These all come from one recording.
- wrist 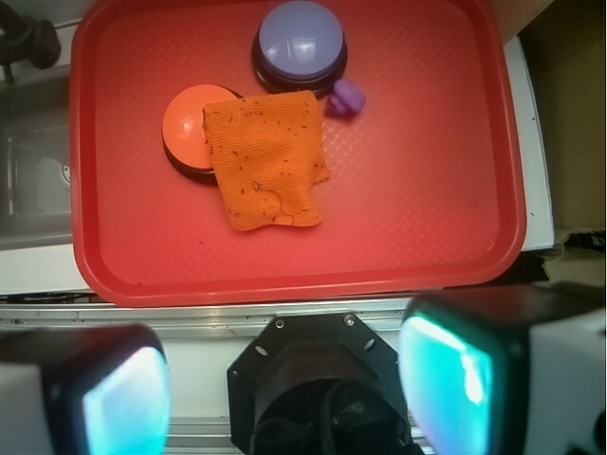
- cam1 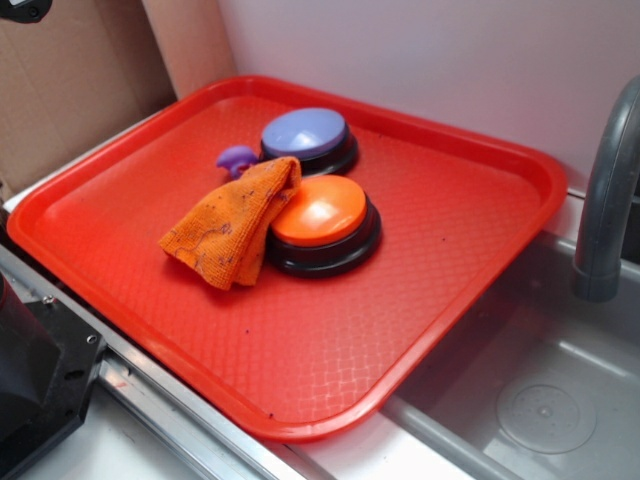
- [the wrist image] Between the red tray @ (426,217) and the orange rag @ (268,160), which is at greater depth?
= red tray
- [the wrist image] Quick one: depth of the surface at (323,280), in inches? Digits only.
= 10.9
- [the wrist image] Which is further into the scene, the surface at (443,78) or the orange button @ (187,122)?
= surface at (443,78)
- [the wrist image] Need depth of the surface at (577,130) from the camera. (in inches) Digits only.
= 11.0
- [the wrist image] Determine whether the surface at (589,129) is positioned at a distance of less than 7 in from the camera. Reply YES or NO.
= NO.
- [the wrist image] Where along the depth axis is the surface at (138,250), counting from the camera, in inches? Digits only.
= 11.0
